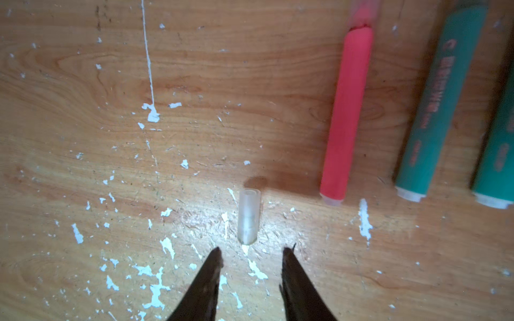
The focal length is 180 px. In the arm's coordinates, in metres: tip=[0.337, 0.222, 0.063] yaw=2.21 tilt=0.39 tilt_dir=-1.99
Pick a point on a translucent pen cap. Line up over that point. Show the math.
Translucent pen cap: at (248, 219)
Where the gripper would land: (258, 222)
Error right in the picture ≈ -0.006 m
Error up in the picture ≈ 0.003 m
Picture right, in the arm's axes = (cos(yaw), sin(yaw)) = (cos(2.21), sin(2.21)) = (-0.597, 0.803)
Picture up, in the arm's axes = (-sin(yaw), cos(yaw)) = (-0.803, -0.597)
Move = error right × picture right + error up × picture up = -0.006 × (-0.597, 0.803) + 0.003 × (-0.803, -0.597) = (0.001, -0.007) m
Goal = tip + move = (0.337, 0.222) + (0.001, -0.007) = (0.338, 0.215) m
Length of the move = √(0.001² + (-0.007)²) = 0.007 m
Lined up before moving (within 0.02 m)? 0.007 < 0.02, so yes
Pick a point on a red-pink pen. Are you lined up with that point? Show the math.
Red-pink pen: at (347, 111)
Where the gripper would land: (258, 222)
Error right in the picture ≈ 0.054 m
Error up in the picture ≈ 0.073 m
Picture right, in the arm's axes = (cos(yaw), sin(yaw)) = (cos(2.21), sin(2.21)) = (-0.597, 0.803)
Picture up, in the arm's axes = (-sin(yaw), cos(yaw)) = (-0.803, -0.597)
Move = error right × picture right + error up × picture up = 0.054 × (-0.597, 0.803) + 0.073 × (-0.803, -0.597) = (-0.091, 0.000) m
Goal = tip + move = (0.337, 0.222) + (-0.091, 0.000) = (0.246, 0.222) m
Length of the move = √((-0.091)² + 0.000²) = 0.091 m
Lined up (within 0.02 m)? 0.091 ≥ 0.02, so no
